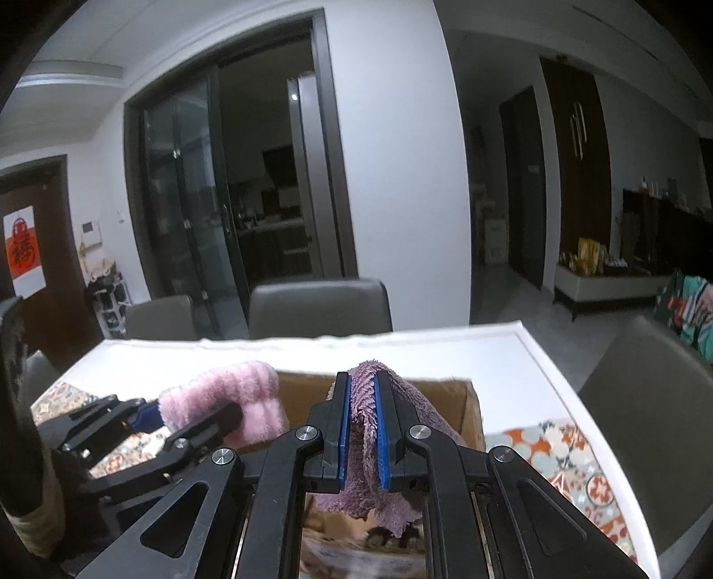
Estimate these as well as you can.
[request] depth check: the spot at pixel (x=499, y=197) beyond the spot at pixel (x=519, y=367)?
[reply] yes
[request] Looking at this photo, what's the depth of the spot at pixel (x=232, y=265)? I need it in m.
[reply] 1.540
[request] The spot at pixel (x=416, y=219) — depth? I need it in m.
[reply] 1.254
